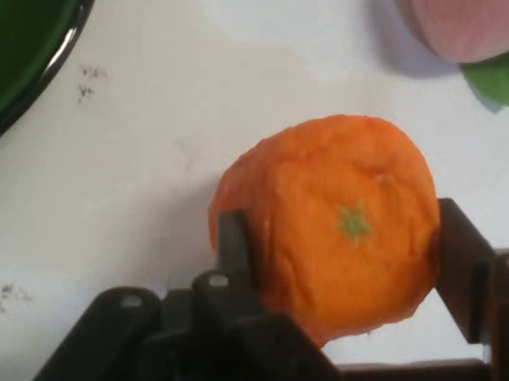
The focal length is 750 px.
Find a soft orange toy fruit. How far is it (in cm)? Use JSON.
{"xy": [336, 192], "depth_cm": 16.8}
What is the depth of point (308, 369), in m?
0.101
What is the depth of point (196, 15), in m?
0.275
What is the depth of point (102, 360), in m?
0.114
